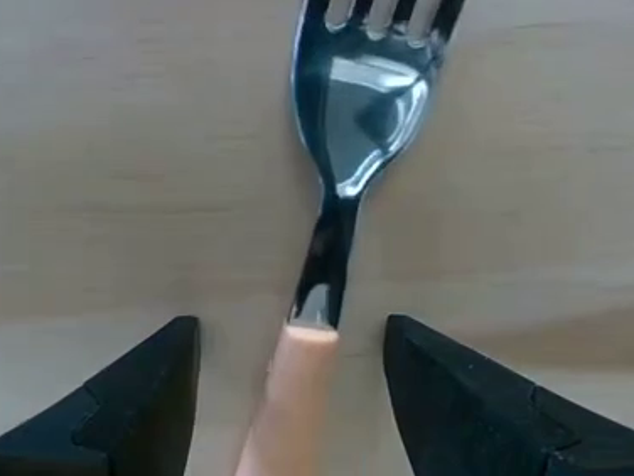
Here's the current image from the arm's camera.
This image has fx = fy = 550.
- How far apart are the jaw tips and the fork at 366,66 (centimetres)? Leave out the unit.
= 5
